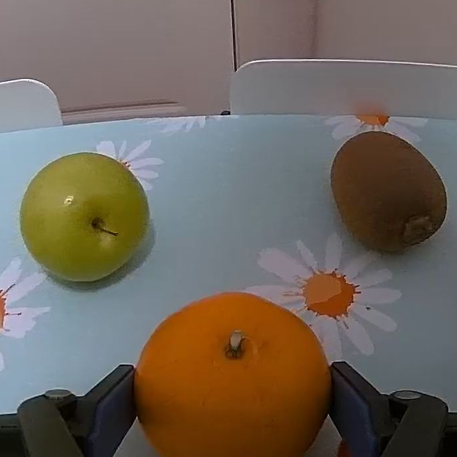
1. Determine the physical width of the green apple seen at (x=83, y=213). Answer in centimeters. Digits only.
5
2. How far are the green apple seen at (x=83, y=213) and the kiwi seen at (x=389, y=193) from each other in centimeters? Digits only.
12
